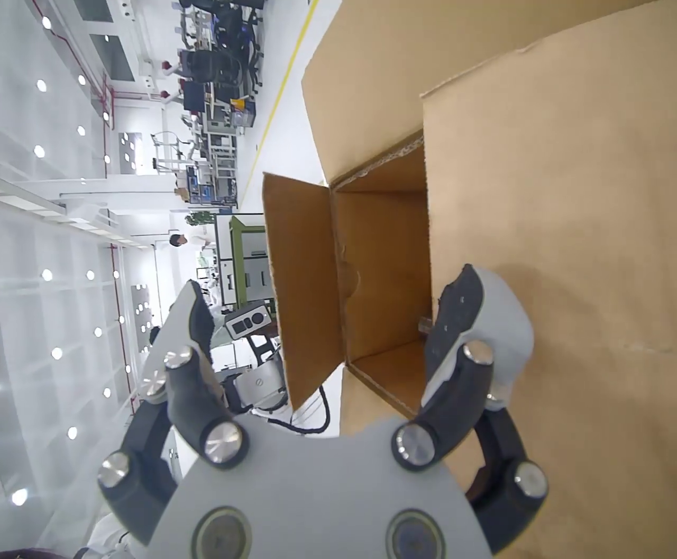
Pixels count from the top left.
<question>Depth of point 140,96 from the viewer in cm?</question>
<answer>583.1</answer>
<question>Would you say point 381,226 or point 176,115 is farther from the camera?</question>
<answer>point 176,115</answer>
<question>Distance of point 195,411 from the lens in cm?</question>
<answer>6.5</answer>
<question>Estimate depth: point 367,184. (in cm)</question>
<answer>29.3</answer>
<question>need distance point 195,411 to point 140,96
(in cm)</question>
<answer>849.0</answer>
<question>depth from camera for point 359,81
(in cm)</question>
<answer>20.2</answer>
